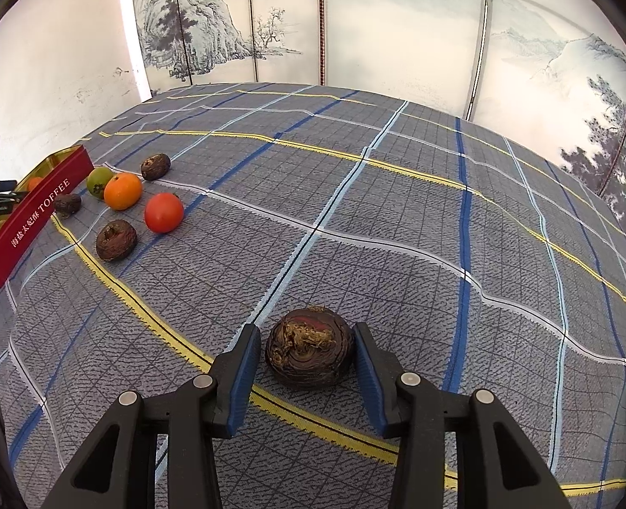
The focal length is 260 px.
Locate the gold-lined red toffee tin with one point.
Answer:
[35,215]

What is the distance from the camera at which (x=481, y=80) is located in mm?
504

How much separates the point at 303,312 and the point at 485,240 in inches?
6.17

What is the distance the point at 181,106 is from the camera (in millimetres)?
442

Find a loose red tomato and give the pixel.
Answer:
[164,211]

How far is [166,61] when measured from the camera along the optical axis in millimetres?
1098

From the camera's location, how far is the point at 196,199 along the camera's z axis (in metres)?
0.20

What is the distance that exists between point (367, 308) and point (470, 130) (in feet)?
1.34

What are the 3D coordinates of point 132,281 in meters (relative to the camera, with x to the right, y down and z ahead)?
(-0.122, 0.017, 0.145)

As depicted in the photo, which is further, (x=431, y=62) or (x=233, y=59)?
(x=233, y=59)

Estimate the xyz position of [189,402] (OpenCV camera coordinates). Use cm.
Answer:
(-3.5, 4.2, 5.9)

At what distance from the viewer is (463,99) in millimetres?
583

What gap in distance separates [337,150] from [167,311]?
0.722 ft

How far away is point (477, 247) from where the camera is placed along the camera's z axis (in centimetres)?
16.6

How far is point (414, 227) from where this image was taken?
17.8 centimetres

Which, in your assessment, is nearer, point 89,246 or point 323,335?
point 323,335

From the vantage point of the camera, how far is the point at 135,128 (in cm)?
37.7

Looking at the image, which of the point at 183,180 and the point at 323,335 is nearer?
the point at 323,335

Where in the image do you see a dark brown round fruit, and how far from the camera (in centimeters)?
[310,353], 9.7 centimeters

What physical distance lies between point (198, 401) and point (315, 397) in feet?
0.20
